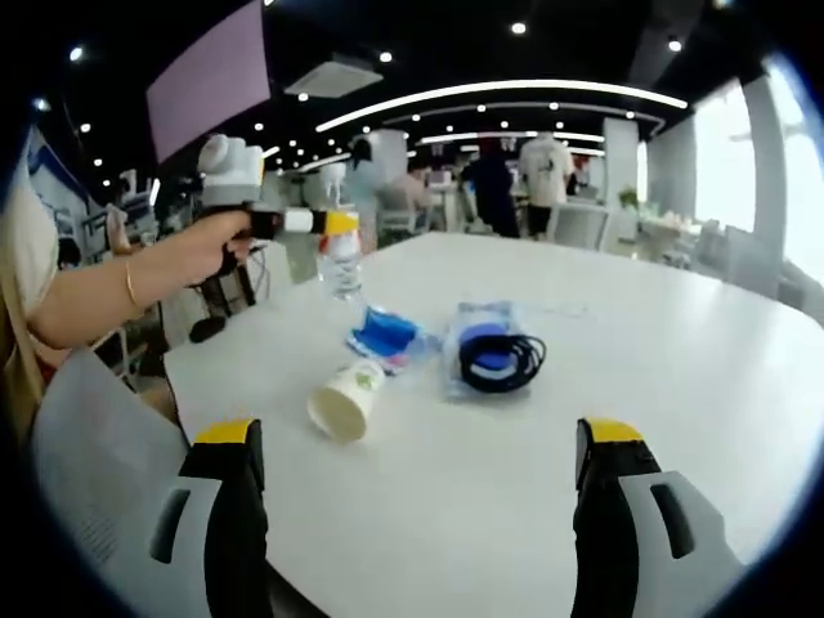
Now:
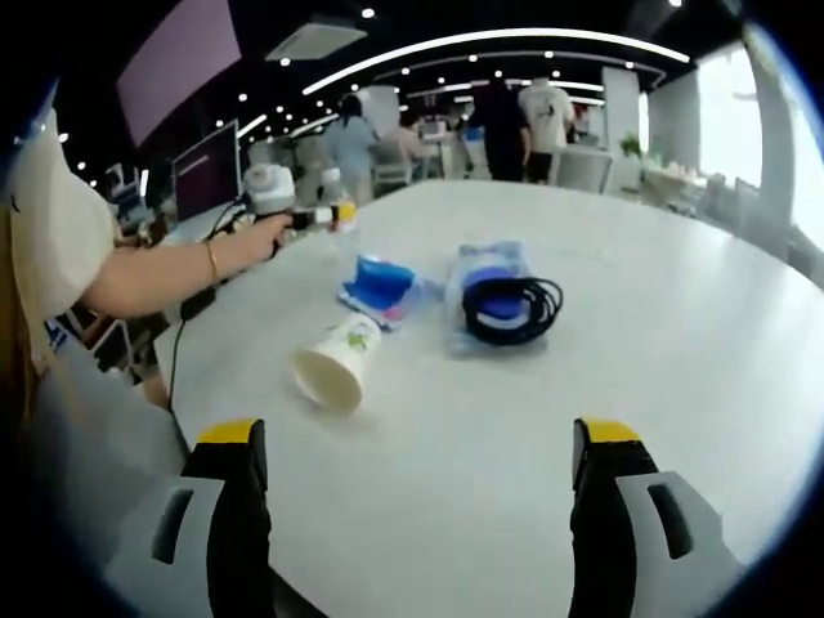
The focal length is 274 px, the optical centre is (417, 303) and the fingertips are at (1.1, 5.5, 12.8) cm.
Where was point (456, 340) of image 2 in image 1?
[452, 387]
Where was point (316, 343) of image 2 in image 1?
[326, 380]
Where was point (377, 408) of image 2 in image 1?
[380, 440]
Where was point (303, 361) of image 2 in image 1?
[314, 395]
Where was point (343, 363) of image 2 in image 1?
[350, 397]
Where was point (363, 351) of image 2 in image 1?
[369, 389]
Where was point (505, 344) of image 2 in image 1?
[494, 391]
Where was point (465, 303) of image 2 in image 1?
[461, 354]
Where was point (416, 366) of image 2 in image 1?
[416, 407]
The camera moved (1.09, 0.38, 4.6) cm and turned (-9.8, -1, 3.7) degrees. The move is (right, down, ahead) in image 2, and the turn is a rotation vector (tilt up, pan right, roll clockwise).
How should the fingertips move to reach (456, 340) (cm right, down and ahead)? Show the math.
Same point in image 1: (452, 387)
Lens distortion: small
With the camera's turn undone = (452, 387) rotated by (9.8, 1, -3.7) degrees = (459, 336)
Parallax in y = 336 - 340 = -4 px, too small to triangulate
Depth ~ 27.2 cm
Right of the camera = (x - centre x) * depth / focal length = (456 - 417) * 27.2 / 274 = 3.9 cm
Down from the camera = (y - centre y) * depth / focal length = (340 - 303) * 27.2 / 274 = 3.7 cm
From the fingertips = (right, down, depth) - fingertips = (3.9, 3.7, 27.2) - (1.1, 5.5, 12.8) = (2.8, -1.8, 14.4) cm
Is that point where the fingertips would close? no
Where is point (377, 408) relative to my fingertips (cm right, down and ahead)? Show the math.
Same point in image 1: (380, 440)
Lens distortion: too large to triangulate
Depth ~ 23.2 cm
Right of the camera ~ -3.6 cm
Down from the camera ~ 9.5 cm
From the fingertips = (right, down, depth) - fingertips = (-3.6, 9.5, 23.2) - (1.1, 5.5, 12.8) = (-4.7, 4.0, 10.4) cm
Is that point where the fingertips would close? no
